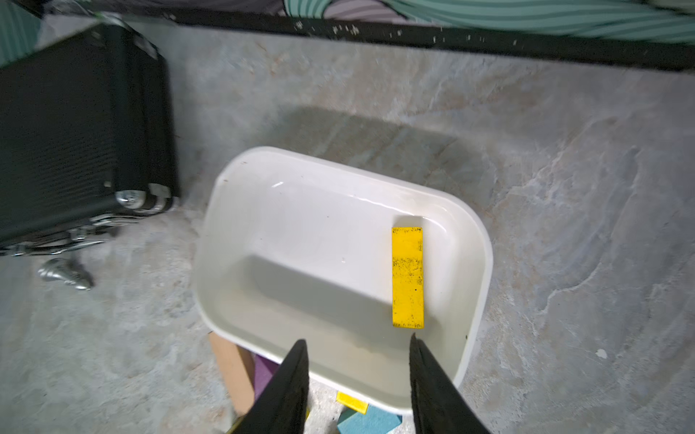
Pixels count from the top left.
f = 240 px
Prompt: Can you confirm the jaws are lined up with the white tub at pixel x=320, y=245 to within 0.03 m? (Y/N)
Response: N.

Prompt: Along the approach direction, how far must the gripper still advance to reach the white tub, in m?
Response: About 0.167 m.

